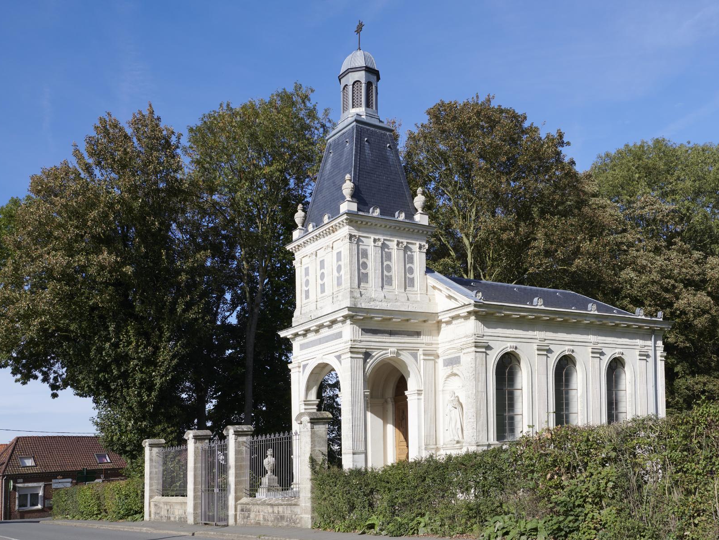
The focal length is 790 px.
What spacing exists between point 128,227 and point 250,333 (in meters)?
9.26

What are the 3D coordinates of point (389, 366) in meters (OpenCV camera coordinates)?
(1.12, 3.60, 29.58)

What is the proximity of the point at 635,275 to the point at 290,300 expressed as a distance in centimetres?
1779

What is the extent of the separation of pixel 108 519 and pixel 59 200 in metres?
12.8

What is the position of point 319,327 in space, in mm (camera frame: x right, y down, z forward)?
(-1381, 1984, 27272)

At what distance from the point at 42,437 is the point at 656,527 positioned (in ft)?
172

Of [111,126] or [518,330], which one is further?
[111,126]

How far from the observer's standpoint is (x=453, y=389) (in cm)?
2674

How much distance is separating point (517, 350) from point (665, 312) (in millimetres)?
14552

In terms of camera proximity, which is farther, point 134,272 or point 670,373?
point 670,373

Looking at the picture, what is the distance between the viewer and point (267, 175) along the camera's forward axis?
134 ft

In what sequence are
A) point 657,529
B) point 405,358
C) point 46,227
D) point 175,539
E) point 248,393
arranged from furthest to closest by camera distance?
1. point 248,393
2. point 46,227
3. point 405,358
4. point 175,539
5. point 657,529

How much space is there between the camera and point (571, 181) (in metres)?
38.1

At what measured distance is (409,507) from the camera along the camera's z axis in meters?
16.5

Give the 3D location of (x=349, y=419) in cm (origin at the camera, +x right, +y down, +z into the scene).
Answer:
(-32, 475, 2529)

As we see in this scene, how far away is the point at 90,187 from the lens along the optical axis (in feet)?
107

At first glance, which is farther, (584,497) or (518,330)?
(518,330)

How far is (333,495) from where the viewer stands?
60.5 ft

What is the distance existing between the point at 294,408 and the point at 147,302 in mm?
8693

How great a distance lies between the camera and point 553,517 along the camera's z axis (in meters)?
12.9

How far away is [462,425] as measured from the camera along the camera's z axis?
25752 millimetres

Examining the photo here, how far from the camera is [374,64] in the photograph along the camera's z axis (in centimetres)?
3112

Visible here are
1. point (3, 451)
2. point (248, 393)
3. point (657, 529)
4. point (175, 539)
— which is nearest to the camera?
point (657, 529)
